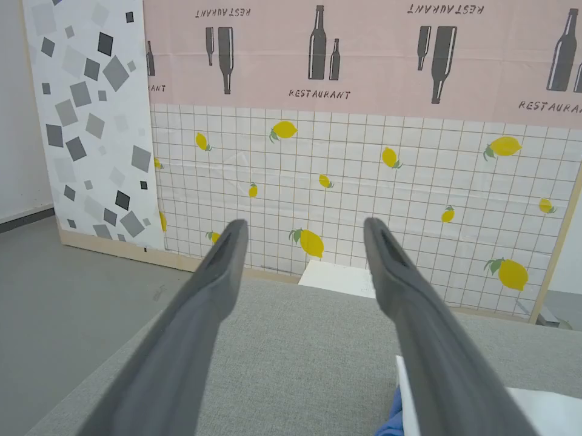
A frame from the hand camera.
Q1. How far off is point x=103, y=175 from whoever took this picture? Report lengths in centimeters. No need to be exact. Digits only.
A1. 115

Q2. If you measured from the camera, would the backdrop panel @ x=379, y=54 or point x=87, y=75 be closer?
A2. backdrop panel @ x=379, y=54

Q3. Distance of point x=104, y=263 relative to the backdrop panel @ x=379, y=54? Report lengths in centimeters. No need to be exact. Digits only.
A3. 130

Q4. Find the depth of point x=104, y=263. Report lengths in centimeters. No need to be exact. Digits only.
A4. 126

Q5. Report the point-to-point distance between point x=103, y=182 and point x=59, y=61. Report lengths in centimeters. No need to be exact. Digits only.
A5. 46

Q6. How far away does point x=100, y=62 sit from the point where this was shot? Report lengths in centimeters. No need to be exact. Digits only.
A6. 98

